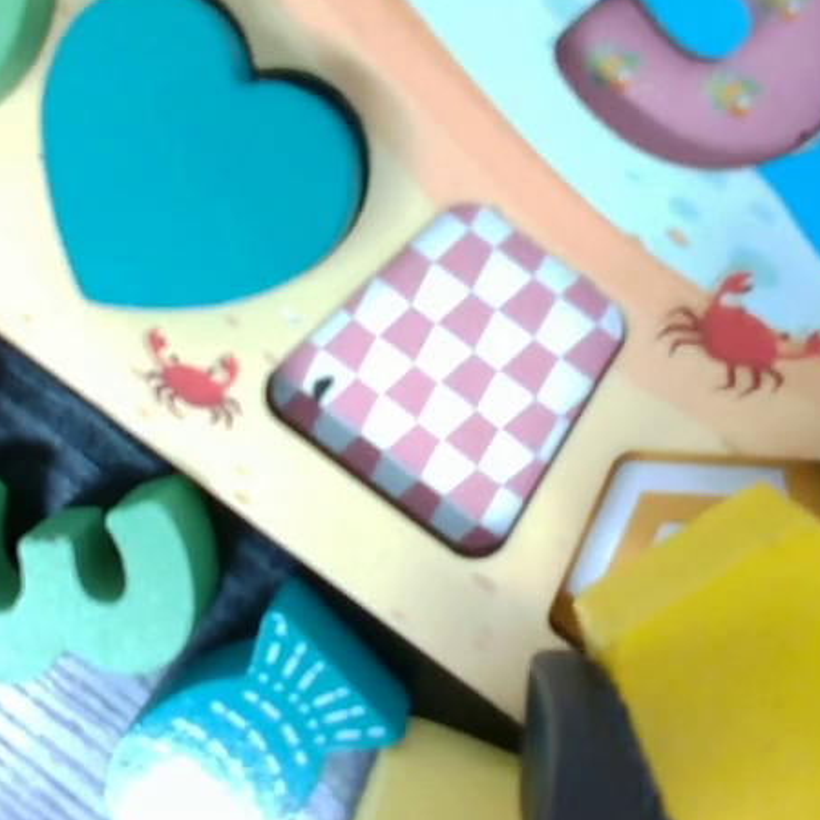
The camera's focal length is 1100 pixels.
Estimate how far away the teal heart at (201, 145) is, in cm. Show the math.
Real size ≈ 2.6 cm
Edges: (44, 145), (364, 145)
Apparent size = 364 - 44 = 320 px
Depth = focal length * real size / apparent size = 1100 * 2.6 / 320 = 8.9 cm
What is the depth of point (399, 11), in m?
0.088
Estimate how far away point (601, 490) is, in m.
0.100
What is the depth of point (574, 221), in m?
0.092
